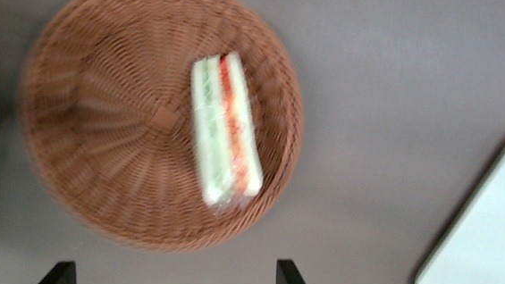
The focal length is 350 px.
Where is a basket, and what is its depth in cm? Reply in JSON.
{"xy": [107, 127], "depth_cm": 39.5}
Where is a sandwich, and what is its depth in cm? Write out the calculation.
Position in the image: (224, 130)
Opposite edges: (194, 136), (253, 126)
Size in pixels = sqrt((253 - 194)^2 + (136 - 126)^2) = 60 px
True size: about 5.6 cm
Distance from the camera = focal length * true size / size in pixels = 350 * 5.6 / 60 = 32.7 cm
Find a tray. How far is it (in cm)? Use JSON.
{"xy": [473, 278], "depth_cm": 44.7}
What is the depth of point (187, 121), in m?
0.390
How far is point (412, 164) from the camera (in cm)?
41.2
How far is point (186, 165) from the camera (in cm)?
40.3
